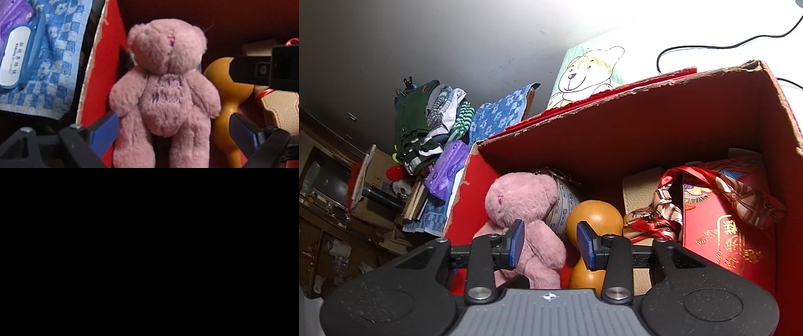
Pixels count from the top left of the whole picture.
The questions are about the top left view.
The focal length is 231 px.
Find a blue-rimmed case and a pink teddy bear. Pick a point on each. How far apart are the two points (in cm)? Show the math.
Blue-rimmed case: at (14, 55), depth ~ 37.3 cm
Pink teddy bear: at (166, 89), depth ~ 19.3 cm
Offset across the image ~ 31.2 cm
Depth offset = 37.3 - 19.3 = 18.0 cm
Straight-line distance = sqrt(offset across the image**2 + depth offset**2) = sqrt(31.2**2 + 18.0**2) = 36.0 cm
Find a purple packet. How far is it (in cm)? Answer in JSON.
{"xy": [2, 28], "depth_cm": 36.9}
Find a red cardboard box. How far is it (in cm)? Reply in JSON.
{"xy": [104, 52], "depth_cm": 19.3}
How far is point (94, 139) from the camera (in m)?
0.11
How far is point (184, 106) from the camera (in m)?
0.20
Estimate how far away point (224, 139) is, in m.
0.22
